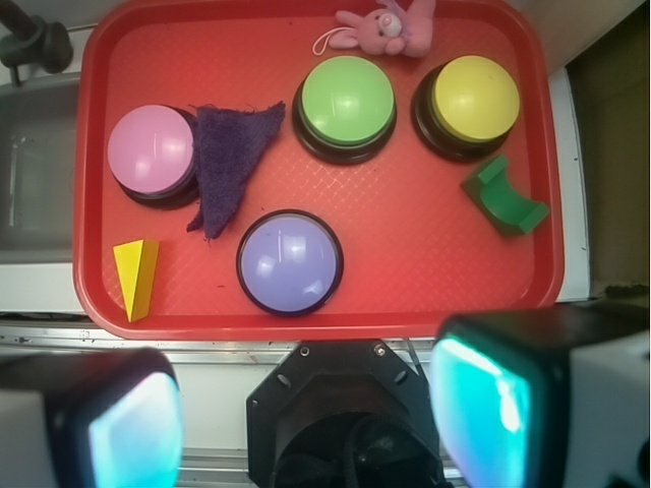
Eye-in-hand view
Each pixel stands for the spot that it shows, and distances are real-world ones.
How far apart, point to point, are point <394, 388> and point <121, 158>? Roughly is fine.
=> approx. 28 cm
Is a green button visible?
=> yes
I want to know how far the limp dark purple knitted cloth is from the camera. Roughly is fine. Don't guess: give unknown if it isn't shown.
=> approx. 25 cm
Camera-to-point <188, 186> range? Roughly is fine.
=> approx. 27 cm
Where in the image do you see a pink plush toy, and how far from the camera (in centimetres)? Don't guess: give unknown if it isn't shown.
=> <386, 25>, 26 cm
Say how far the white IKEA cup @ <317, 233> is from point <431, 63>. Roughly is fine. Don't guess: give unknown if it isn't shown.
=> unknown
